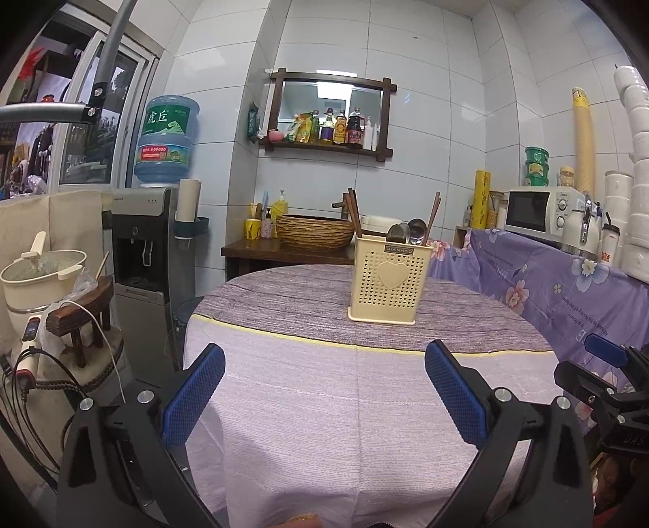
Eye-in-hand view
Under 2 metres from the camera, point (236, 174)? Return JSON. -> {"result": true}
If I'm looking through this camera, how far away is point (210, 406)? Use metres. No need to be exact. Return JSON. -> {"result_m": 0.21}
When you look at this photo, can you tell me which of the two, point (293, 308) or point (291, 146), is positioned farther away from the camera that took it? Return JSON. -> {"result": "point (291, 146)"}
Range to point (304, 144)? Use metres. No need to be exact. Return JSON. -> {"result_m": 1.25}
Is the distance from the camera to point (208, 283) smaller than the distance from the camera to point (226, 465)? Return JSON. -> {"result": false}
